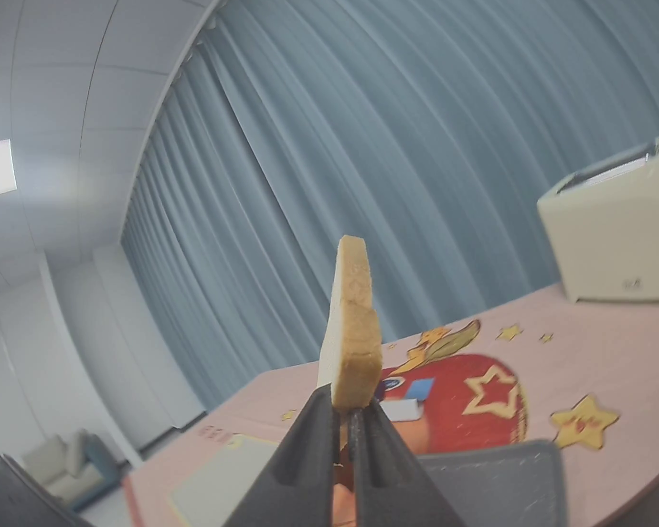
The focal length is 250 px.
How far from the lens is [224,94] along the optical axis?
123.3 centimetres

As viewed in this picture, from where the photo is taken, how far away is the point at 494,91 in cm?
60.1

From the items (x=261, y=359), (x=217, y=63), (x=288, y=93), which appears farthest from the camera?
(x=261, y=359)

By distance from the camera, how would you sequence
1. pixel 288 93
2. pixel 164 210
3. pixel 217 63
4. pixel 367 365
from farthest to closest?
pixel 164 210, pixel 217 63, pixel 288 93, pixel 367 365

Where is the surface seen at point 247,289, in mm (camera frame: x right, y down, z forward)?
(-532, 171, 1565)

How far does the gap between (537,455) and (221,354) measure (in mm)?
2365

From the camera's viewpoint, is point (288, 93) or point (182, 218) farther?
point (182, 218)

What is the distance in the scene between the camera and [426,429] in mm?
241

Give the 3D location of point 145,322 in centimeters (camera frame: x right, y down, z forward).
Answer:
(-255.3, 81.2, 296.6)

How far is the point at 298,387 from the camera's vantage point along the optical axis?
1.753 feet

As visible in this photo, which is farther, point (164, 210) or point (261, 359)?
point (164, 210)

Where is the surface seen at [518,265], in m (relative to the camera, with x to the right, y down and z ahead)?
(0.665, 0.006, 0.734)

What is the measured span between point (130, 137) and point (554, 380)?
9.329ft

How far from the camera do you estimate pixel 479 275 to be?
2.699ft

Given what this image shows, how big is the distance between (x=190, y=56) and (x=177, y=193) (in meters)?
1.042

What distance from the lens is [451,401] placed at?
262 millimetres

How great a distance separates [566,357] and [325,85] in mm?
1147

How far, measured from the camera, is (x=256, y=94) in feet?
3.636

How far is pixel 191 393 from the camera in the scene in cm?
299.0

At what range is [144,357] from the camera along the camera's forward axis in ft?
9.252

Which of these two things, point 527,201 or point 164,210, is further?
point 164,210

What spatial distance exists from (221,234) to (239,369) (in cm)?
118.3

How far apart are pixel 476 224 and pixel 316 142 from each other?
2.378 feet
